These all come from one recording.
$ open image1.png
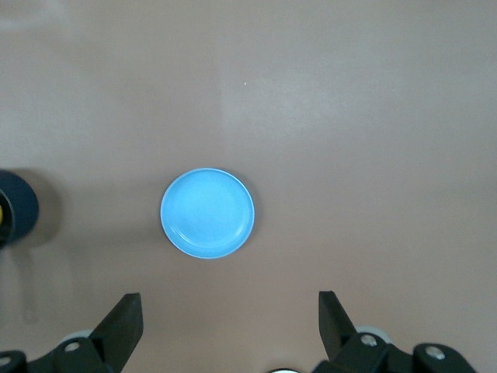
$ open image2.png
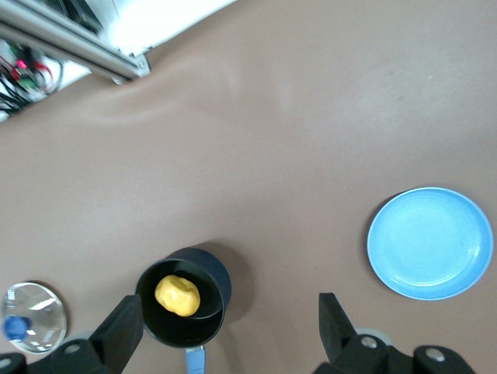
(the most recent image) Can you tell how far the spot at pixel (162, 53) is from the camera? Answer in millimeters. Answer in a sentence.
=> The distance between the lens and the spot at pixel (162, 53) is 577 mm.
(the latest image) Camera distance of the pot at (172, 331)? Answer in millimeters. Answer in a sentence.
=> The range from the camera to the pot at (172, 331) is 555 mm.
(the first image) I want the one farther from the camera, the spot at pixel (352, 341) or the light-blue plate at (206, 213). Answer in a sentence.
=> Comparing the spot at pixel (352, 341) with the light-blue plate at (206, 213), the object at greater depth is the light-blue plate at (206, 213).
